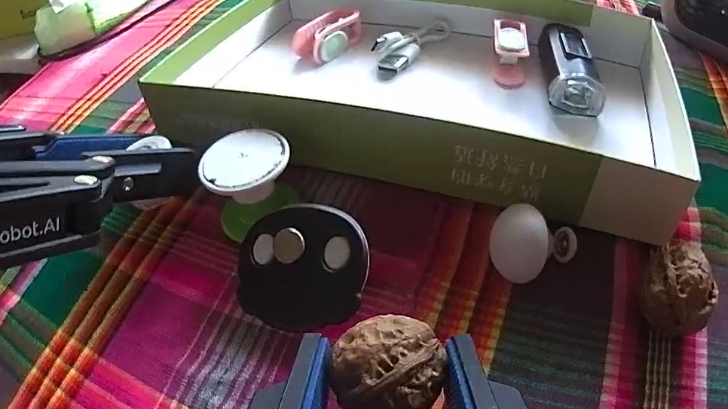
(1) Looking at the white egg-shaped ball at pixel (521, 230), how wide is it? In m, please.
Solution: 0.019 meters.
